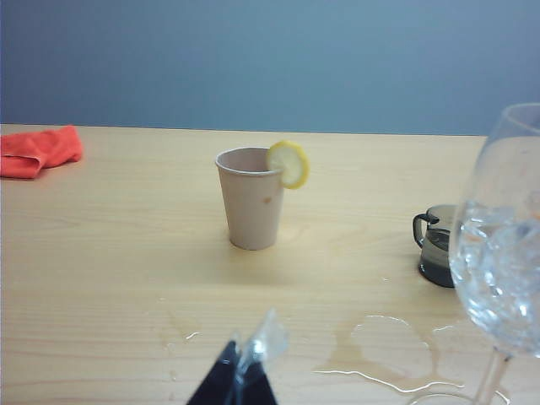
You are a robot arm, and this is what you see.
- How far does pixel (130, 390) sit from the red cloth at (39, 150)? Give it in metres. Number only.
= 0.488
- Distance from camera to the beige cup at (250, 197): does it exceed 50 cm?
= No.
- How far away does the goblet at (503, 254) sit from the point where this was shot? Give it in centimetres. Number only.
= 15.4
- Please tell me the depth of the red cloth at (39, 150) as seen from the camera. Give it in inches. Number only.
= 23.8
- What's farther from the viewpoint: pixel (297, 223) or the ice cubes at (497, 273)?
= pixel (297, 223)
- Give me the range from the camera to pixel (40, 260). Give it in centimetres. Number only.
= 38.3
